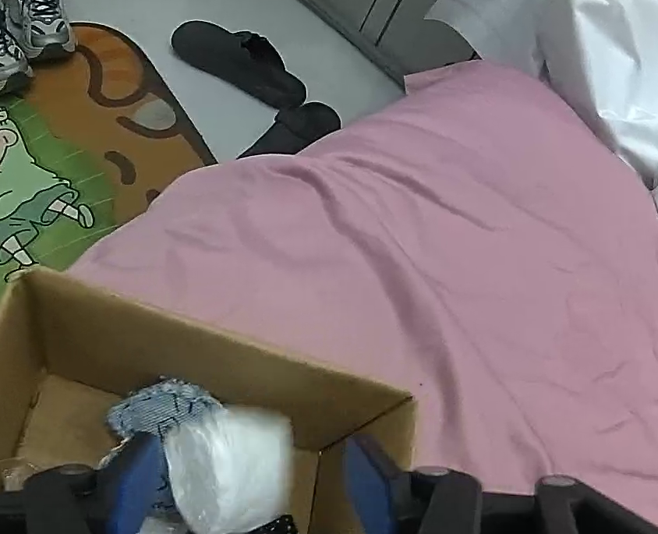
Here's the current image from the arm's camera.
(1) What's the depth to point column 467, row 239 (cm)? Tell me briefly.
Solution: Estimated at 39.0 cm.
(2) Depth estimate for the roundish white wad near column 230, row 472, please. [cm] Answer in a sentence.
Solution: The roundish white wad near column 230, row 472 sits about 19.5 cm away.
(3) Tell me if point column 177, row 101 is farther away than the box near column 74, row 348. True or false?
Solution: True.
(4) How far into the scene is point column 8, row 105, counting from the camera (cm)? Answer in a sentence.
Solution: Point column 8, row 105 sits about 85.3 cm away.
(5) How far off is point column 351, row 6 from whoever took this picture (cm)? Tell me briefly.
Solution: Close to 125.4 cm.
(6) Is point column 543, row 156 out past 33 cm from the camera? True or false?
Solution: True.
(7) I'm wondering how far point column 467, row 239 is from point column 415, row 33. [cm] Answer in a sentence.
Solution: They're about 93.0 cm apart.
(8) From where this photo was taken, how far away is point column 415, row 33 (cm)? Tell me briefly.
Solution: Depth: 117.7 cm.
